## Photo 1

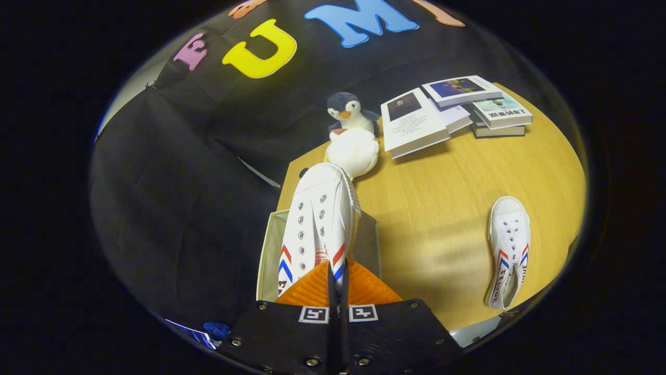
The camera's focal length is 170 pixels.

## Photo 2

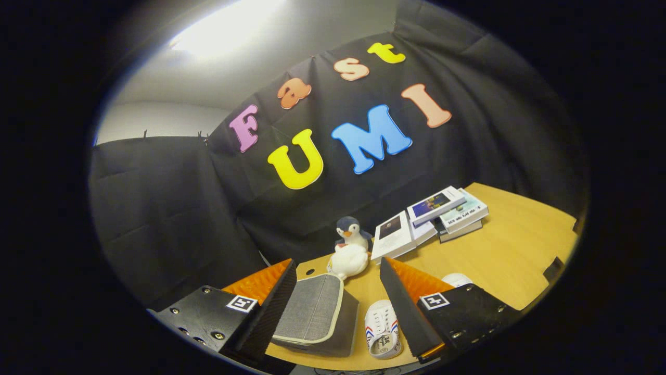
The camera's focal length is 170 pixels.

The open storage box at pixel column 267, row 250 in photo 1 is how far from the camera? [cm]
30.5 cm
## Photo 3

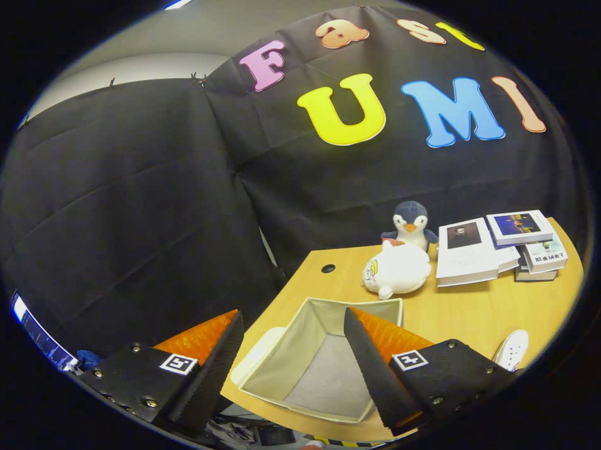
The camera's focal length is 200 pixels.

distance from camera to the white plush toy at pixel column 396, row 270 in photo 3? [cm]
44.7 cm
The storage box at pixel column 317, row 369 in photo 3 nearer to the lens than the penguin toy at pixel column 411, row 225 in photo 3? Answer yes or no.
yes
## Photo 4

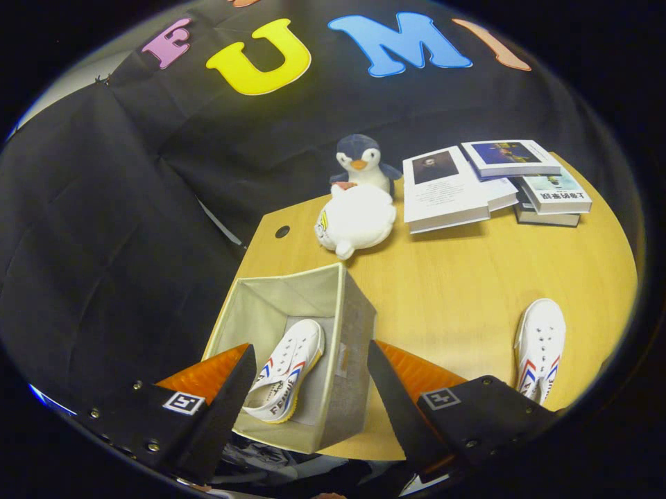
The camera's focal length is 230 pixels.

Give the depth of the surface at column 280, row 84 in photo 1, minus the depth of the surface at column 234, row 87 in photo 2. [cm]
-107.3 cm
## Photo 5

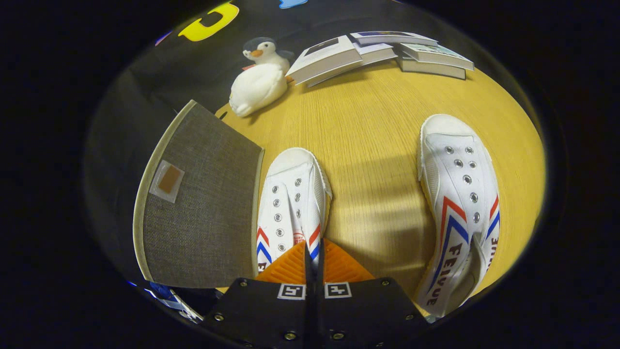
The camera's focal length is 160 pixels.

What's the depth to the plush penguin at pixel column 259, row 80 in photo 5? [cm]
28.3 cm
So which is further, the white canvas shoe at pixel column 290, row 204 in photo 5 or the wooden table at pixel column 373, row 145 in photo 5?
the wooden table
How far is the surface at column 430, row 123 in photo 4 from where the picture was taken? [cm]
54.8 cm
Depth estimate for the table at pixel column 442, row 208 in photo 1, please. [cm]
30.8 cm
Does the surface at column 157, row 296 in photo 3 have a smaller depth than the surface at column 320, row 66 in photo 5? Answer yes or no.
no
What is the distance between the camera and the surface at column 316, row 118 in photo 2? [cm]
88.0 cm
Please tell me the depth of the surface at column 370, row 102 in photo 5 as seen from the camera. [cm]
22.2 cm
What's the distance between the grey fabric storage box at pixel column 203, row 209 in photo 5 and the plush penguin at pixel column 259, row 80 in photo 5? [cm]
33.2 cm
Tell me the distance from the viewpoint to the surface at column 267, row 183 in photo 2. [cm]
100.5 cm
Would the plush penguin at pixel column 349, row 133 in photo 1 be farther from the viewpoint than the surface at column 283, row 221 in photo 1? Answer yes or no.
yes
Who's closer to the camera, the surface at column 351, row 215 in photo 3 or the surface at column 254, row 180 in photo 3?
the surface at column 351, row 215 in photo 3
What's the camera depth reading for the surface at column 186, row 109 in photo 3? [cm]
74.8 cm
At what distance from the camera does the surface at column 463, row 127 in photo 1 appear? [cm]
33.8 cm
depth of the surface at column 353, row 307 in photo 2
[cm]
37.9 cm
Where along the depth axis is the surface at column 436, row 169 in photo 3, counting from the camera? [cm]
60.5 cm
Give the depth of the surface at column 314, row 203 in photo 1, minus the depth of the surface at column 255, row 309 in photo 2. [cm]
10.3 cm
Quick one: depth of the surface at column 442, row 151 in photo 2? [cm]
74.0 cm
